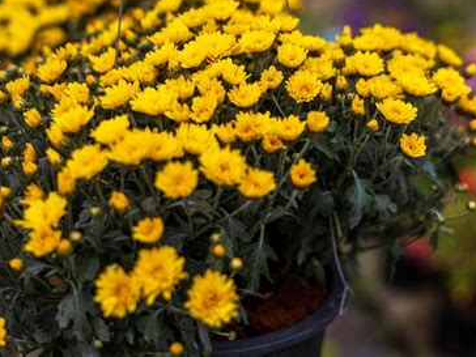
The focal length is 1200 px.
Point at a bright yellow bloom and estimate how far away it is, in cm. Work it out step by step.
Pixel: (158, 272)
Edges: (148, 304), (166, 246)
Apparent span = sqrt((166 - 148)^2 + (304 - 246)^2) = 61 px
True span ≈ 4.5 cm
Distance = focal length * true span / apparent span = 1200 * 4.5 / 61 = 88.5 cm
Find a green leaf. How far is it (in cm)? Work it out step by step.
Pixel: (358, 199)
Edges: (353, 228), (360, 178)
Apparent span = sqrt((360 - 353)^2 + (228 - 178)^2) = 50 px
True span ≈ 4.1 cm
Distance = focal length * true span / apparent span = 1200 * 4.1 / 50 = 98.4 cm
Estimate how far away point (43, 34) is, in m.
1.339
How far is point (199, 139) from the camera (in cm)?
91.8
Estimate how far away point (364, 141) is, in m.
1.002
